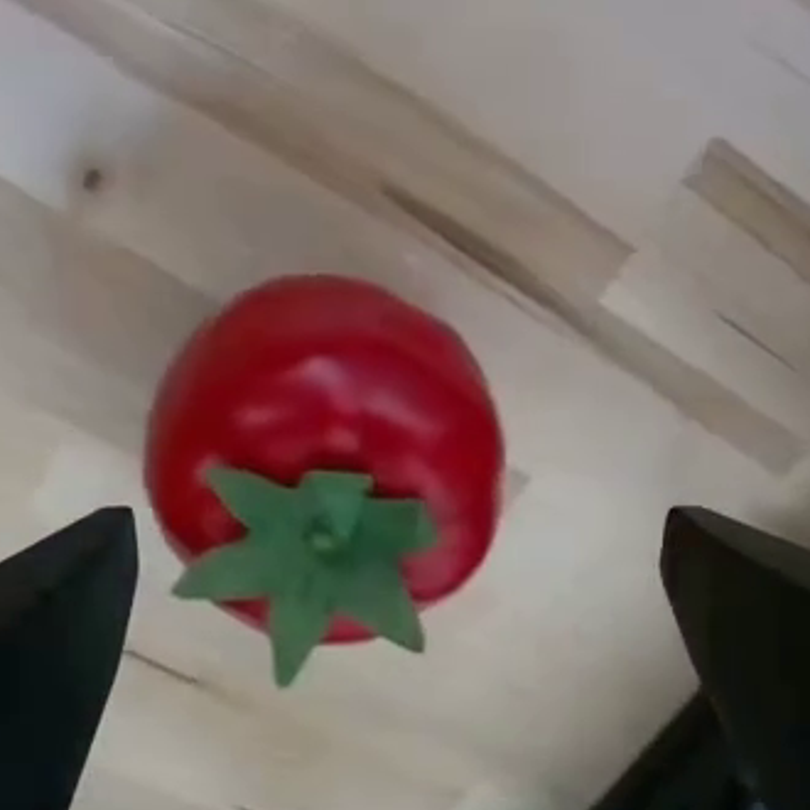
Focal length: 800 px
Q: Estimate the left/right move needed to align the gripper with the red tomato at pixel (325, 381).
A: Looks like 14 mm to the left.
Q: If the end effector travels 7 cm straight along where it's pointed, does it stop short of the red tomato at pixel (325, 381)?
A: no
